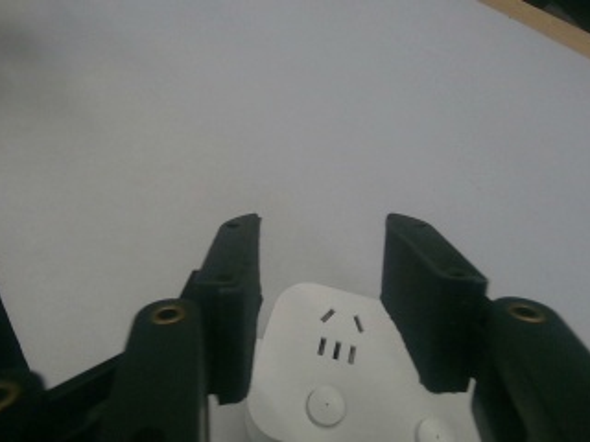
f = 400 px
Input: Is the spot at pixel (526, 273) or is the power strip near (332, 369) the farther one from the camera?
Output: The spot at pixel (526, 273).
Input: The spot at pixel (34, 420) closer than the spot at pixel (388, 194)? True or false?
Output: True.
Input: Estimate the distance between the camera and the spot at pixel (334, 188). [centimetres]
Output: 26.1 cm.
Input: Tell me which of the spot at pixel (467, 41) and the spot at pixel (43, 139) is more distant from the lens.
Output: The spot at pixel (467, 41).
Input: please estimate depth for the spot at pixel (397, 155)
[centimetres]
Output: 28.6 cm.
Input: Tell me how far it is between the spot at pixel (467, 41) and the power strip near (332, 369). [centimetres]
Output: 36.5 cm.
